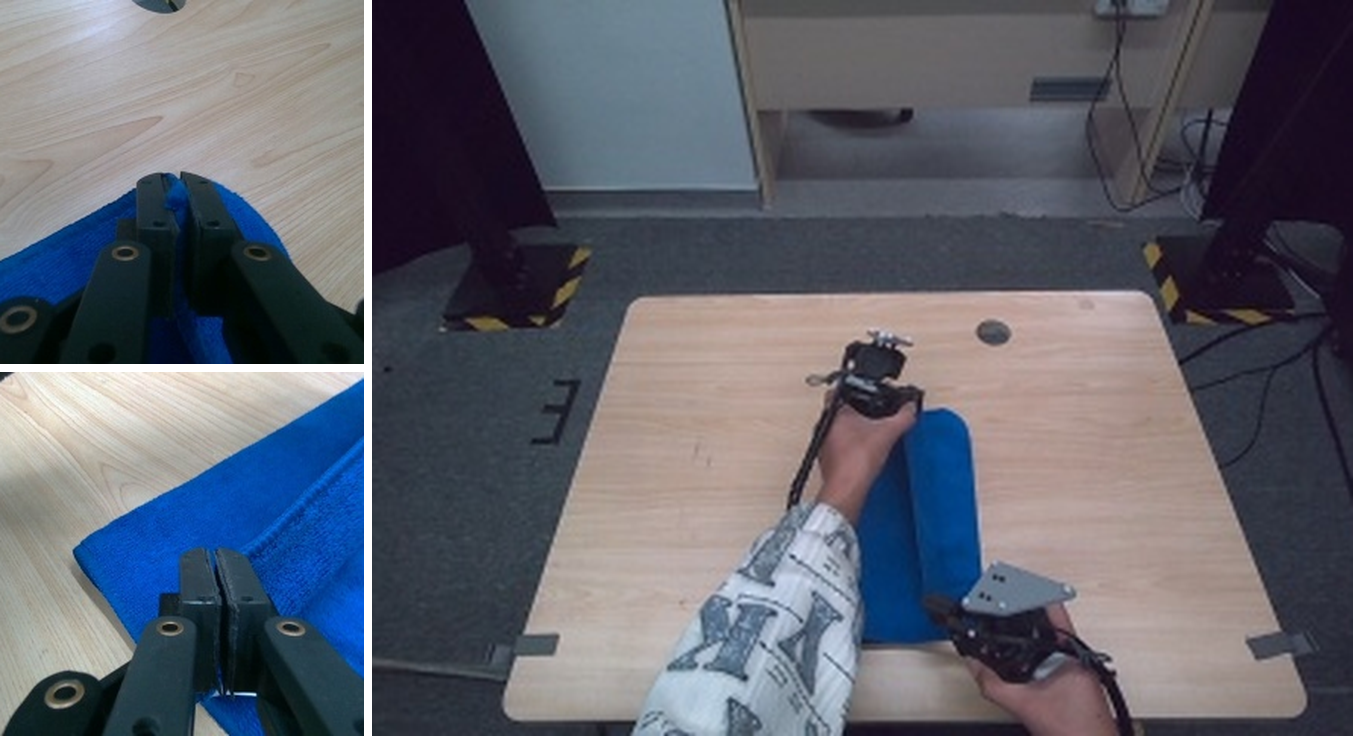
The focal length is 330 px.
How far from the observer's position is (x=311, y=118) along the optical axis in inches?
9.55

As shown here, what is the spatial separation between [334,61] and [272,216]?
160 millimetres

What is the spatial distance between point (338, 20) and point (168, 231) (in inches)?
12.24

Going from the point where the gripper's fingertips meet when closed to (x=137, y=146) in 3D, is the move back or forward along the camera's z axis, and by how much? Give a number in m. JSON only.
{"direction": "forward", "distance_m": 0.074}

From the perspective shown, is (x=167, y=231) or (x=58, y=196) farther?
(x=58, y=196)

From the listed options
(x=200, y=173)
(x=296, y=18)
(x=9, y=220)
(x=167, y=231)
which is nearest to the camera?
(x=167, y=231)

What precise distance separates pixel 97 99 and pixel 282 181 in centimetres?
12.3

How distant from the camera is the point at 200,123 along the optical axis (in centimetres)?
21.0

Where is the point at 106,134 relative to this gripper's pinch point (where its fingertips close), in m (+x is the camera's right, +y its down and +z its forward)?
(-0.037, -0.035, 0.071)

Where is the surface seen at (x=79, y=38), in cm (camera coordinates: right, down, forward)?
(-6.7, -9.4, 20.9)

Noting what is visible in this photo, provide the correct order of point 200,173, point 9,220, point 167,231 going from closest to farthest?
point 167,231
point 9,220
point 200,173

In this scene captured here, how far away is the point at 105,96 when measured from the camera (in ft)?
0.64

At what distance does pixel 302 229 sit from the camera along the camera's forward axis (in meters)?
0.20

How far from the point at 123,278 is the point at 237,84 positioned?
0.653 ft

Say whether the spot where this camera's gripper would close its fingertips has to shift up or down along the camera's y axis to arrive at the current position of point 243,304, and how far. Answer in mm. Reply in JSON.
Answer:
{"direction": "down", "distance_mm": 17}

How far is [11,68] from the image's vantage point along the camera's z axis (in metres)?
0.18

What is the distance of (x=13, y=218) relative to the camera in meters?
0.15

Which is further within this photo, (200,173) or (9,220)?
(200,173)

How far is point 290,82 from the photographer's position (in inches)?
9.95

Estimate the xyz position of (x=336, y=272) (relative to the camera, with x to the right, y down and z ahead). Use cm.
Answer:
(8.4, 5.0, 19.4)

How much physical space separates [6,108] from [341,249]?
0.21 metres

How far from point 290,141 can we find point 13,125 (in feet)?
0.56

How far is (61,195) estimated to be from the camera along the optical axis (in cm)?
16.1

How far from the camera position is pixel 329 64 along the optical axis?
0.908 ft

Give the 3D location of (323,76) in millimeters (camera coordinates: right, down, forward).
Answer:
(107, -81, 268)

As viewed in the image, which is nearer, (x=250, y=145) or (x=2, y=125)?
(x=2, y=125)

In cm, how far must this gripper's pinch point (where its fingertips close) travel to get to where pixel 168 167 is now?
7.6
